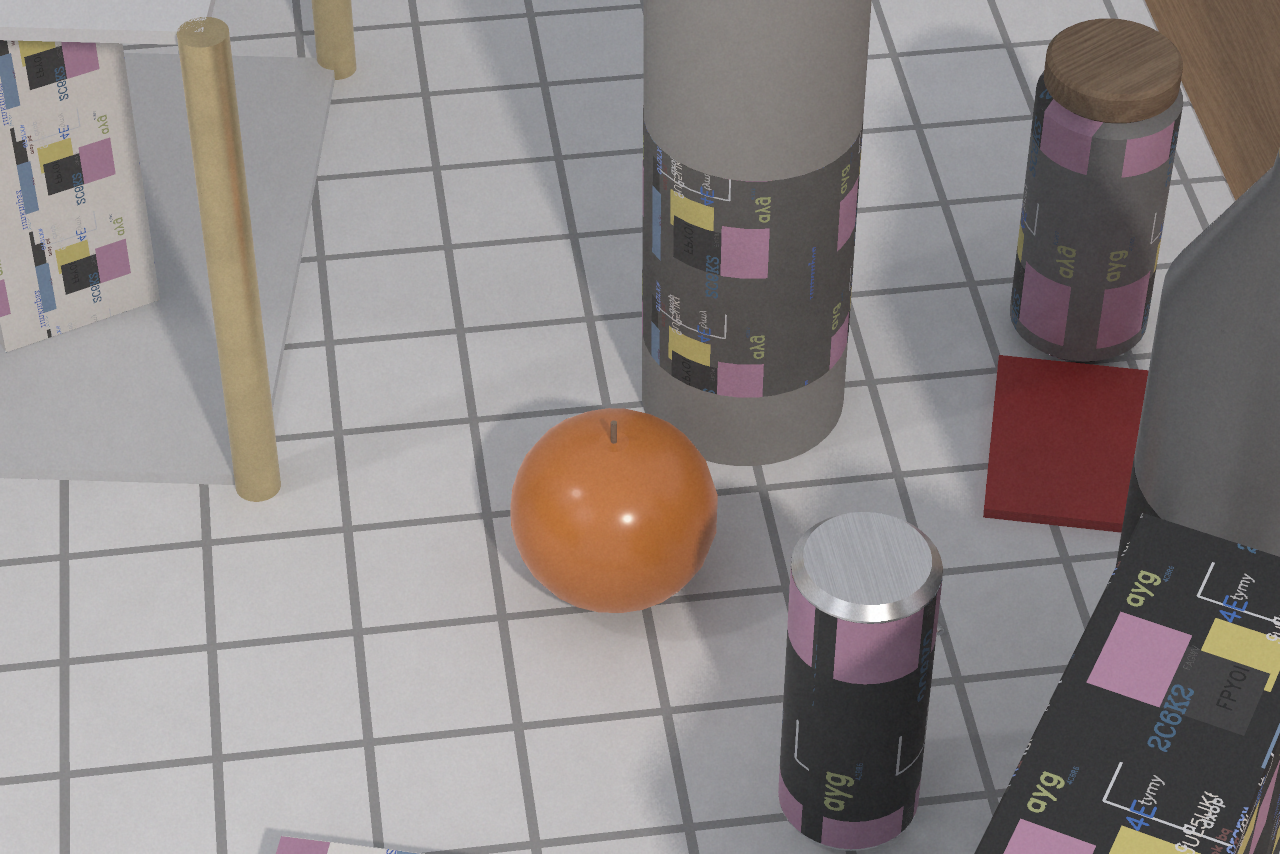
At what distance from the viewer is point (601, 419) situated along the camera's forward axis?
1.16 m

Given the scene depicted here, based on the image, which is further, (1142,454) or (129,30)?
(129,30)

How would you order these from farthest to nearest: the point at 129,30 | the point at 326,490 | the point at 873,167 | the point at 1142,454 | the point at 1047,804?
the point at 873,167
the point at 326,490
the point at 129,30
the point at 1142,454
the point at 1047,804

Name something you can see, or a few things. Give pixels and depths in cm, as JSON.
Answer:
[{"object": "jar", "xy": [1096, 189], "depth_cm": 122.3}]

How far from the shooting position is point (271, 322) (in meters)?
1.31

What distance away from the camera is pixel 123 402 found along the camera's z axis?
4.162ft

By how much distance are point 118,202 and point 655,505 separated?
0.964 feet

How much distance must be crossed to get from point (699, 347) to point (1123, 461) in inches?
7.46

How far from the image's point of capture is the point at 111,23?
3.551ft

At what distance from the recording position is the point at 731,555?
1212 mm

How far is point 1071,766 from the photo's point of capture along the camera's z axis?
2.723ft

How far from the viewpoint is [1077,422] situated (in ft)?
4.14

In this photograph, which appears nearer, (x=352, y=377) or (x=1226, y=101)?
(x=352, y=377)

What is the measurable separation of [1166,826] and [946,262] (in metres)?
0.56

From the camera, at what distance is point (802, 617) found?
1.03 meters

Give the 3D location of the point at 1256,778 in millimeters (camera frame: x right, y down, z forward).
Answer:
(173, 99, 827)

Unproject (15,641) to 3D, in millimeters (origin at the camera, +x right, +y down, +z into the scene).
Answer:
(-250, 86, 1176)

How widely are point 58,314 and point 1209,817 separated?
0.65 metres
